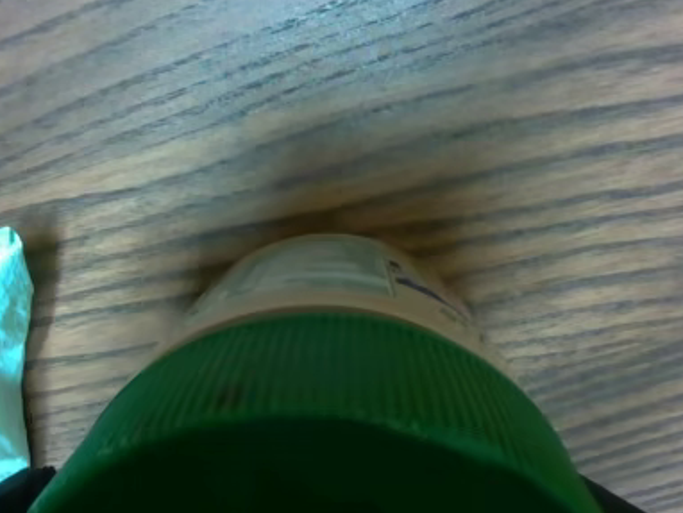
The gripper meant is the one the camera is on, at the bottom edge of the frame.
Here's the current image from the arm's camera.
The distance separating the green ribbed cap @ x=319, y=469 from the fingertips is 0.050 m.
